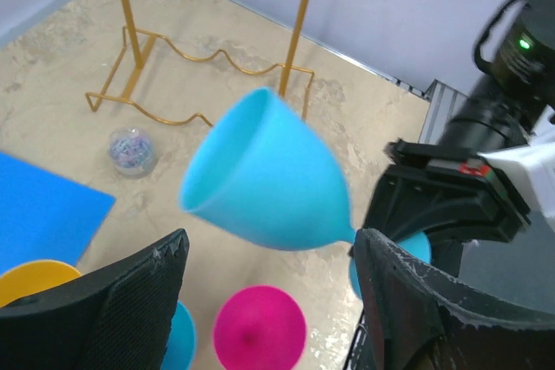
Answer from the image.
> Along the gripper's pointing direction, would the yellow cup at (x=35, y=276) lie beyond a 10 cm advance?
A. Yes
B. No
B. No
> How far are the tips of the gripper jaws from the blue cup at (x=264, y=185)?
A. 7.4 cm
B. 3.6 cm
B. 3.6 cm
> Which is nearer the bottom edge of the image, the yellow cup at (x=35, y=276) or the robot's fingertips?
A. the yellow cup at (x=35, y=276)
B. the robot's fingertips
A. the yellow cup at (x=35, y=276)
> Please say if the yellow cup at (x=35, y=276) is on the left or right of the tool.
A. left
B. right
A. left
